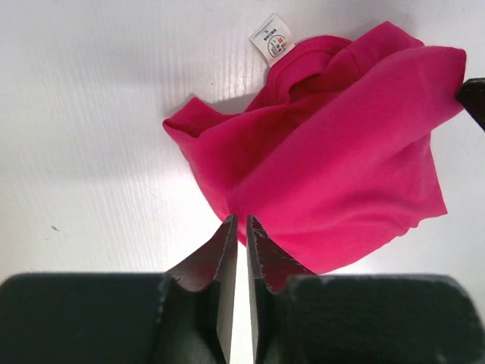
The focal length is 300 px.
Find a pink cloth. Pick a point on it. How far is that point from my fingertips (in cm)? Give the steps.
Where the fingertips would meet: at (241, 221), depth ≈ 14.9 cm
Pink cloth: at (326, 158), depth ≈ 17.1 cm
Ahead = object depth - fingertip depth = 17.1 - 14.9 = 2.2 cm
Right of the fingertips ≈ 4.9 cm
Down from the fingertips ≈ -3.3 cm
Total distance = √(ahead² + right² + down²) = √(2.2² + 4.9² + (-3.3)²) = 6.3 cm
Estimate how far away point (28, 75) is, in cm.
20.3
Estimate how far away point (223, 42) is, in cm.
21.8
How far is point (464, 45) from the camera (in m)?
0.253
